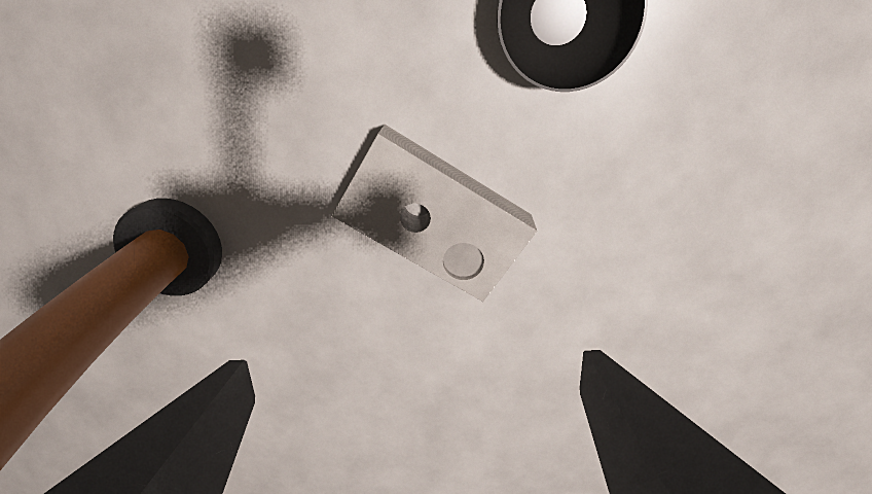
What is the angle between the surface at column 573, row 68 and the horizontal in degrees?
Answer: 53
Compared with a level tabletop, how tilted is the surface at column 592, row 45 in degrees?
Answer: 45
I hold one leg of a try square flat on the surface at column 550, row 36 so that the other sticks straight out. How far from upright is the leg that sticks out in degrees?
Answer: 0
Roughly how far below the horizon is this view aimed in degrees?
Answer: 66
